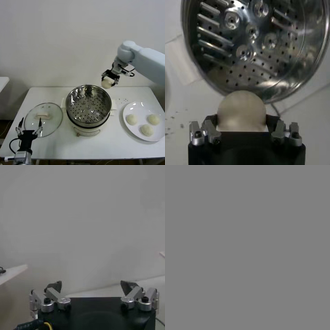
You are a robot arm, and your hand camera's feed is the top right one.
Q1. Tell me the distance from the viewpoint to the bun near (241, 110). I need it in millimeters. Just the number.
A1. 224

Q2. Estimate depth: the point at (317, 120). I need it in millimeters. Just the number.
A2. 674

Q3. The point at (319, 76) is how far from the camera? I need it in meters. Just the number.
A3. 0.622

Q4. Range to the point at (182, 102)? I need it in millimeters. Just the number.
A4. 455

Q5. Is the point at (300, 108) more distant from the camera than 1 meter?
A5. No.

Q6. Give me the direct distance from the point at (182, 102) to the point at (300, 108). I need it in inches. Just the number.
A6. 18.3

